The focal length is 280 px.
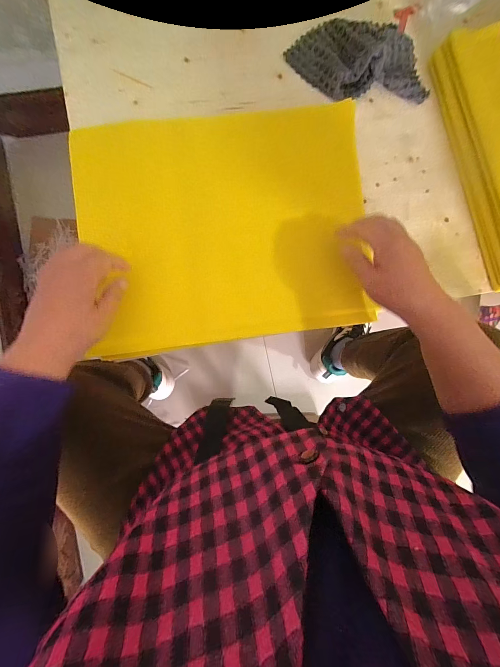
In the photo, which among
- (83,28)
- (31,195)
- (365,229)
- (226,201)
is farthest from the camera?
(31,195)

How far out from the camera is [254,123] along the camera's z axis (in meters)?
0.364

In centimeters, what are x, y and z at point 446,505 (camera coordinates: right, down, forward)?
(13.6, 11.9, 19.7)

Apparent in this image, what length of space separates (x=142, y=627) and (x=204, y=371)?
2.113 feet

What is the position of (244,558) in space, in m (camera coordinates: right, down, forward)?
(-0.003, 0.129, 0.163)

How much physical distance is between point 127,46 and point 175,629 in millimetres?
635

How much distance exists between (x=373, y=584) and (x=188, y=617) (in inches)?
3.73

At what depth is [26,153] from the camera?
792mm

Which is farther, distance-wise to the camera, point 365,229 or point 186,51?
point 186,51

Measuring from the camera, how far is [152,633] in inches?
5.49

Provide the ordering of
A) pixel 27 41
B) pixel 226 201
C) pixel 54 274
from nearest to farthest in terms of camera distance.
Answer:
1. pixel 54 274
2. pixel 226 201
3. pixel 27 41

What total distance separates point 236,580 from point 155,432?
0.903 feet

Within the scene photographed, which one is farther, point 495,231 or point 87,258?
point 495,231

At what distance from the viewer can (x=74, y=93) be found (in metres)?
0.398

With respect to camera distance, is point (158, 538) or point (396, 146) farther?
point (396, 146)

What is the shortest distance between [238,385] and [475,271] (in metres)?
0.580

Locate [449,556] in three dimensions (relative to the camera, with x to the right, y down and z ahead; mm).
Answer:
(113, 126, 161)

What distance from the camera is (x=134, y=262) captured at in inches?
13.87

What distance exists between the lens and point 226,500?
201 millimetres

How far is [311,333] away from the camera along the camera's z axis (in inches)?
32.02

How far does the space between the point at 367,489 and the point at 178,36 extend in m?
0.614

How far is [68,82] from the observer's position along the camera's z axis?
400mm

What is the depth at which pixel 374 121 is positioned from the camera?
1.395 ft
